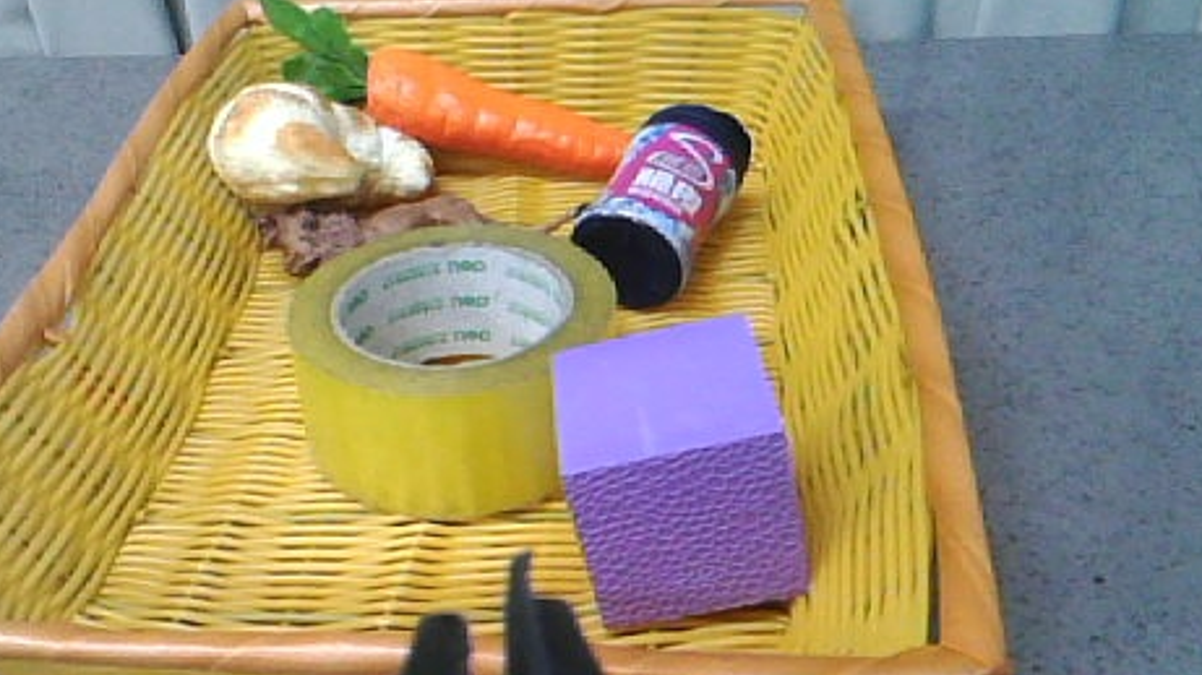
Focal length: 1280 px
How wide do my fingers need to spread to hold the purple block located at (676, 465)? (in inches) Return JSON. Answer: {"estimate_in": 2.3}
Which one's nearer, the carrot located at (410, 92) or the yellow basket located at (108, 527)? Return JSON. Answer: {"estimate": "yellow basket"}
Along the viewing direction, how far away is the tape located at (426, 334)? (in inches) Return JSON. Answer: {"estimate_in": 18.8}
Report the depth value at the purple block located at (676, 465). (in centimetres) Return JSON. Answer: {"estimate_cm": 33.1}
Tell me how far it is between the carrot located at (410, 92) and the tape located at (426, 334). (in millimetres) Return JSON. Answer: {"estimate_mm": 148}
